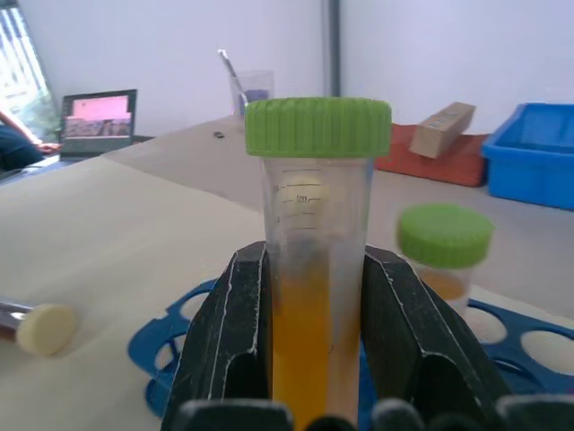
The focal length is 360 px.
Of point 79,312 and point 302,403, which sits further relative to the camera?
point 79,312

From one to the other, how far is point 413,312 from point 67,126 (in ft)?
4.291

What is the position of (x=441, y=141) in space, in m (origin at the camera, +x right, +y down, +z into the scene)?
(0.184, -0.086, 0.409)

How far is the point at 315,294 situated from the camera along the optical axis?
7.9 cm

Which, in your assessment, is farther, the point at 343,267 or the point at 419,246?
the point at 419,246

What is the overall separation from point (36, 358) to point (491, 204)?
0.419m

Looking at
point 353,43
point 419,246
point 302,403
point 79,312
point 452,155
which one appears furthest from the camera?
point 353,43

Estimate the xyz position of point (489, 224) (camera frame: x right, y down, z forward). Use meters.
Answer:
(0.080, 0.003, 0.137)

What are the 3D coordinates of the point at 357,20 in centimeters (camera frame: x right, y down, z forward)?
(17.9, -47.2, 84.6)

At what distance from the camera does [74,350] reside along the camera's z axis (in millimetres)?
240

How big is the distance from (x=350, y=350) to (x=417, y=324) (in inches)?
1.17

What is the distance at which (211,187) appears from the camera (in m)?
0.478

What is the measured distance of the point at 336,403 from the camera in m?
0.089

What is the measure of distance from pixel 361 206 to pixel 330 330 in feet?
0.098

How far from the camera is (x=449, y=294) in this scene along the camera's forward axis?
0.144 metres

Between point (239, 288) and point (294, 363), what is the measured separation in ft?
0.091

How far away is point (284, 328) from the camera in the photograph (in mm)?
83

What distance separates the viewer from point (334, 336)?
8.2 cm

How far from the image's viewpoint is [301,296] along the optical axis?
8.0 cm

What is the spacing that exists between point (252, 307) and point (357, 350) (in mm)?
37

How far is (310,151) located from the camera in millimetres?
70

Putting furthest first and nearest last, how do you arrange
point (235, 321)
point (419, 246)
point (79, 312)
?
point (79, 312) > point (419, 246) > point (235, 321)
